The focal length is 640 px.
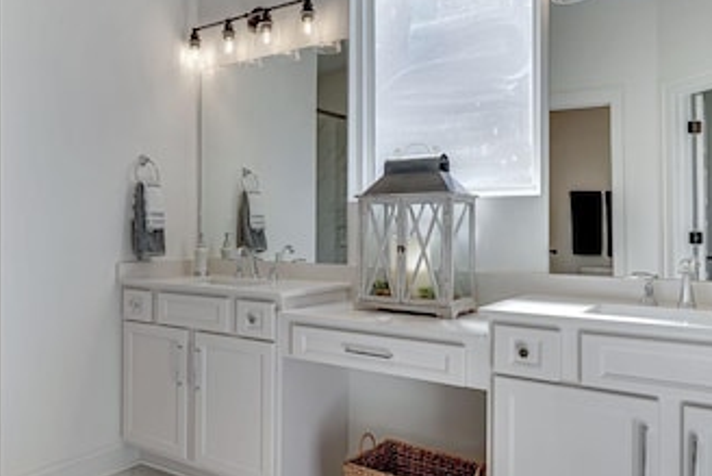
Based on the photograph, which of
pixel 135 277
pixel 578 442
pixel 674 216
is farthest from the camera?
pixel 135 277

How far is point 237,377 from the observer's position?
8.41 ft

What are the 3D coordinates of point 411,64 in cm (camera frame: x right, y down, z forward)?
(22, -75, 283)

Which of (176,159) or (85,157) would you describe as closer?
(85,157)

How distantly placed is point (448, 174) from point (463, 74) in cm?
48

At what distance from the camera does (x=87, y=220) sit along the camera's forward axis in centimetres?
275

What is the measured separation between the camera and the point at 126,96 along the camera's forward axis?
9.64ft

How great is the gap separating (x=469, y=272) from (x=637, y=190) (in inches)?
24.5

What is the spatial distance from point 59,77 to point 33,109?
0.69ft

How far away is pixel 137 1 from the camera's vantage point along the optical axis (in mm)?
3004

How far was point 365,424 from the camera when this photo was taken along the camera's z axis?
2.89 metres

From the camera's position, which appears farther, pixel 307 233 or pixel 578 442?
pixel 307 233

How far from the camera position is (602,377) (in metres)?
1.93

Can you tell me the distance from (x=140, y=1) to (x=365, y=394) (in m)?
2.18

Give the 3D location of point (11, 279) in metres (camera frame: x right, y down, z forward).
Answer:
(-1.42, 0.17, 2.41)

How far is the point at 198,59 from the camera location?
3.32 meters

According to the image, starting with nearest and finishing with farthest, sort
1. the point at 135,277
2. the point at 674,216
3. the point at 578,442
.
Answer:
the point at 578,442
the point at 674,216
the point at 135,277

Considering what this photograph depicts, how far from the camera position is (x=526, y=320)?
201cm

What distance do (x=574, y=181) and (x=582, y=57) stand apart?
0.44 meters

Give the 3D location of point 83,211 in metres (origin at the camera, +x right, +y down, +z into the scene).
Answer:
(-1.24, -0.12, 2.72)

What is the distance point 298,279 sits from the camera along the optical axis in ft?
10.0

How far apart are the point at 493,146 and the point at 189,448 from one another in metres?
1.78

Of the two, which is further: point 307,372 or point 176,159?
point 176,159
